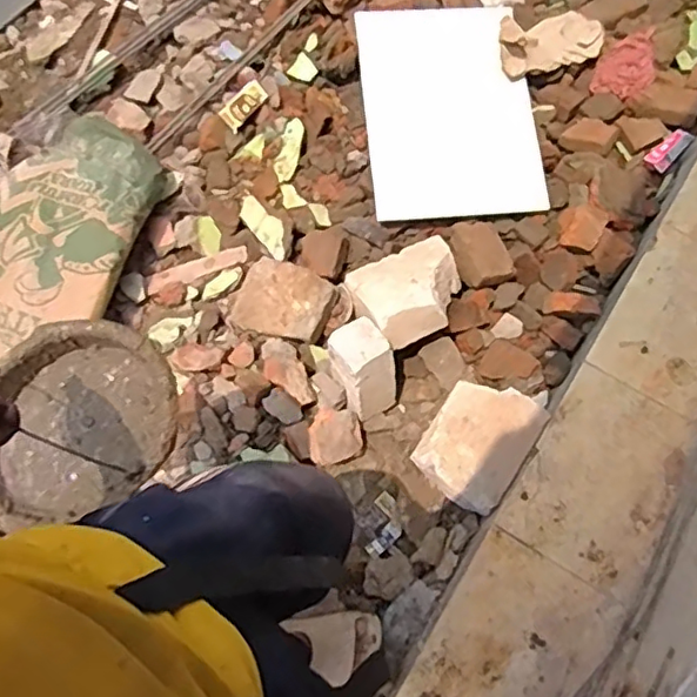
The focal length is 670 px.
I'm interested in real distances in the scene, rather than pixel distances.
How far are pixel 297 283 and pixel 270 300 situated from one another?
7.0cm

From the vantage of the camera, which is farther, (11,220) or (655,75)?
(655,75)

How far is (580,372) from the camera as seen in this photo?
1424 mm

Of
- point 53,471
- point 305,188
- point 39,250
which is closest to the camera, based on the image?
point 53,471

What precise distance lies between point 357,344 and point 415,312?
0.147 meters

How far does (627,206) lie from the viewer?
1558mm

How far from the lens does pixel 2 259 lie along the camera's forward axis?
152.2cm

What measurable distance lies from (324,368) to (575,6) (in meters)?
1.279

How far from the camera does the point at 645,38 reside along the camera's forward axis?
1.767 meters

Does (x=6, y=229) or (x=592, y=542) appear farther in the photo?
(x=6, y=229)

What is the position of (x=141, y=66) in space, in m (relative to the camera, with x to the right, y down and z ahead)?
(-0.539, -0.745, 1.807)

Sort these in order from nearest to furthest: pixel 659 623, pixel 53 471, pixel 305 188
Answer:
pixel 53 471 < pixel 659 623 < pixel 305 188

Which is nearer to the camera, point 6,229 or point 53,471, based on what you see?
point 53,471

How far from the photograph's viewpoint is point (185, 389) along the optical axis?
58.95 inches

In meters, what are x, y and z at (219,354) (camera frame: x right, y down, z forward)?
(-0.282, 0.011, 1.529)

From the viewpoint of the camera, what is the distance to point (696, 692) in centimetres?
121.2

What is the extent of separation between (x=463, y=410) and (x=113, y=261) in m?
0.814

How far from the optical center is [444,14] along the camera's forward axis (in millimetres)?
1722

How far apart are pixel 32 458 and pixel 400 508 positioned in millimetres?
780

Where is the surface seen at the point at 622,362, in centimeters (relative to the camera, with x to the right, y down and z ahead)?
(59.8, 3.0, 141.5)

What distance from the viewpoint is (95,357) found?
91.1 centimetres

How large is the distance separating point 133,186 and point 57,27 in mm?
663

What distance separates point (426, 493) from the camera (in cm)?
144.9
